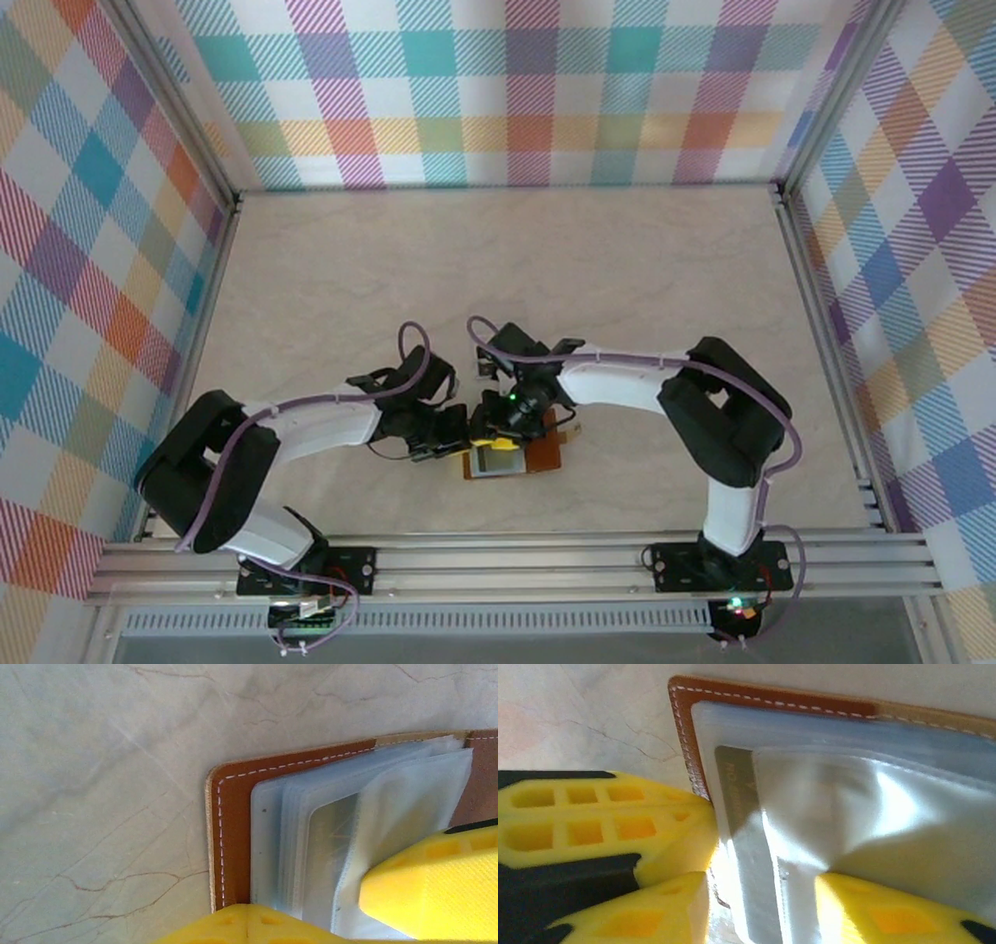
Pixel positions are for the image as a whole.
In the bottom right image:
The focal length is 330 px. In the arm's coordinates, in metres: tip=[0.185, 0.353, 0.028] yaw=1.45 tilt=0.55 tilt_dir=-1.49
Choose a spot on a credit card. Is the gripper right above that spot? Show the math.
Credit card: at (739, 813)
Where the gripper would land: (781, 863)
Offset right in the image ≈ -0.016 m
Offset up in the image ≈ 0.012 m
Image right, in the arm's axes = (cos(yaw), sin(yaw)) = (cos(1.45), sin(1.45)) = (0.121, 0.993)
Image up, in the arm's axes = (-sin(yaw), cos(yaw)) = (-0.993, 0.121)
Move = offset right × image right + offset up × image up = -0.016 × (0.121, 0.993) + 0.012 × (-0.993, 0.121) = (-0.014, -0.014) m
Target = tip + move = (0.185, 0.353) + (-0.014, -0.014) = (0.171, 0.339) m
Distance to move = √((-0.014)² + (-0.014)²) = 0.01980 m
Lined up (within 0.02 m)? 0.01980 < 0.02, so yes
